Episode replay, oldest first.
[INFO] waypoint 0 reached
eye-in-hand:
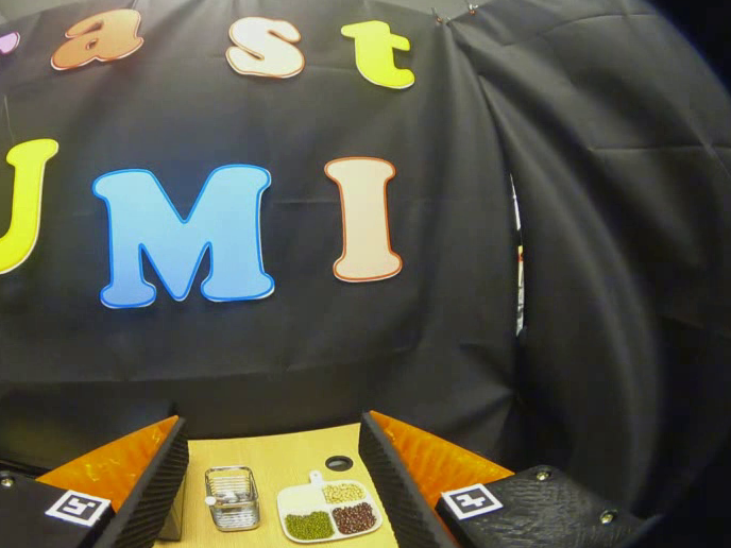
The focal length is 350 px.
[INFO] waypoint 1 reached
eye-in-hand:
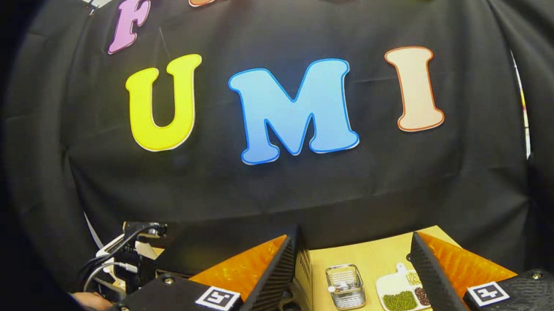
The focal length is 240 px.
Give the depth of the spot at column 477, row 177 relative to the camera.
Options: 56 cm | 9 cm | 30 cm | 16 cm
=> 56 cm
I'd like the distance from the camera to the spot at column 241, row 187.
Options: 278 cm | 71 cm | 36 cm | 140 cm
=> 71 cm
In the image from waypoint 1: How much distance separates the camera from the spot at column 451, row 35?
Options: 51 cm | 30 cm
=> 51 cm
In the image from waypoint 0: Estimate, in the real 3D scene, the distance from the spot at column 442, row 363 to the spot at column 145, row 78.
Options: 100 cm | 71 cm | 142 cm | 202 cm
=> 100 cm
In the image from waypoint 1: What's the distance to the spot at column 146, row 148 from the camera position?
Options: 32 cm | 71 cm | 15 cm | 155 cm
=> 71 cm
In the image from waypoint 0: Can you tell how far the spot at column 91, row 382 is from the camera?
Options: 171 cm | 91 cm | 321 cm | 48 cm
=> 48 cm
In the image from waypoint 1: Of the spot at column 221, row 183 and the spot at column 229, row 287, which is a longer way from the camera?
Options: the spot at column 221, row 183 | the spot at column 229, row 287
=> the spot at column 221, row 183
